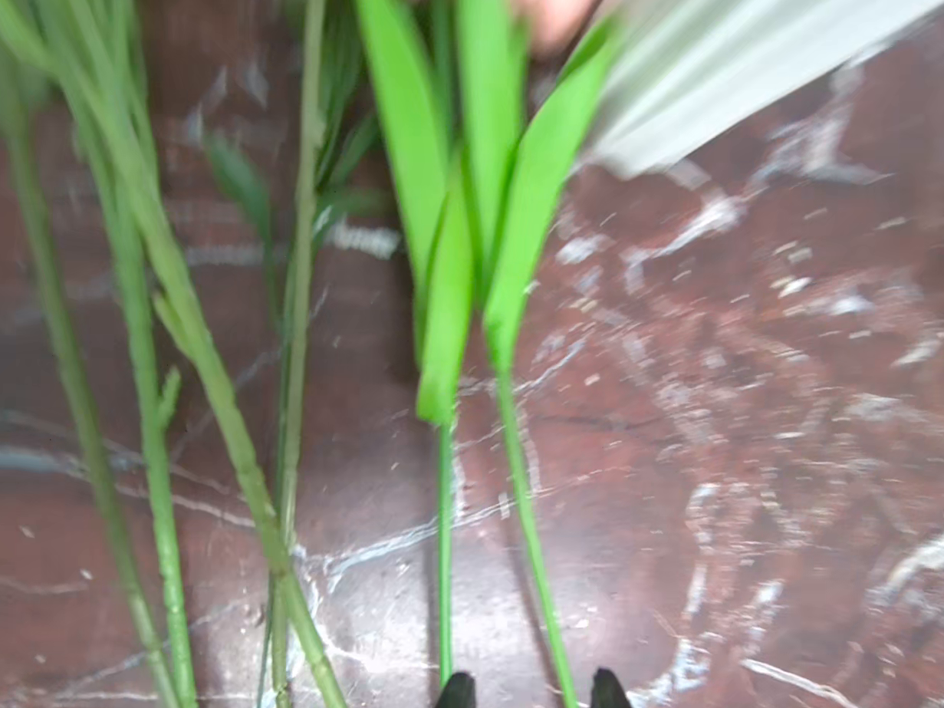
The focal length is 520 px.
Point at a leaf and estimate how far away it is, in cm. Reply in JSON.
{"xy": [559, 125], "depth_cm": 16.5}
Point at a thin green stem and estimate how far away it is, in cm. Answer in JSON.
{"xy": [524, 499], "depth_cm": 20.0}
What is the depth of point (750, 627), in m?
0.249
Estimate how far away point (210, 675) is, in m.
0.162
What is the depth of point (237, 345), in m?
0.161
